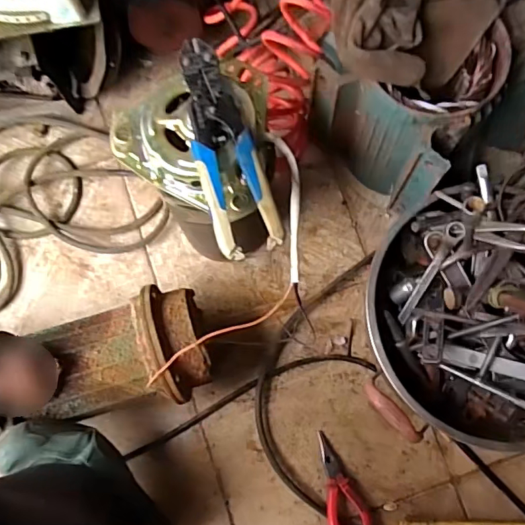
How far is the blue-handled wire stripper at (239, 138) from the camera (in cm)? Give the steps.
Opposite edges: (184, 44), (242, 259)
True size ≈ 20.5 cm
Size in the image = √((242 - 184)² + (259 - 44)²) = 223 px
Focal length ≈ 490 px
Depth = focal length · true size / size in the image = 490 · 20.5 / 223 = 45.0 cm
